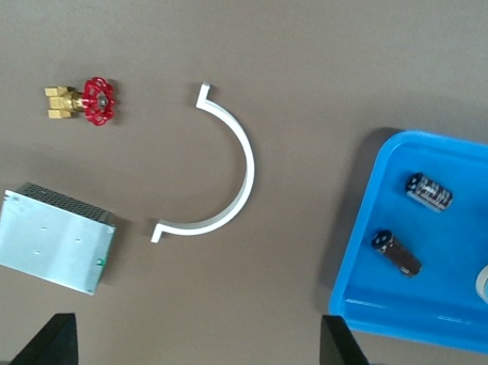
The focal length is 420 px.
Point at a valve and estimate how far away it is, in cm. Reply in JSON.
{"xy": [96, 101], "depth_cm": 43.6}
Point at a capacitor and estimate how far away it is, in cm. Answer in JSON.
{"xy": [386, 242], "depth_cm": 49.7}
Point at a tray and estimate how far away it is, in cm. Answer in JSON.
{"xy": [436, 306], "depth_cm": 55.3}
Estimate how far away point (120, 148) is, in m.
0.493
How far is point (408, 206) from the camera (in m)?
0.511
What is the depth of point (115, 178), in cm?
50.4
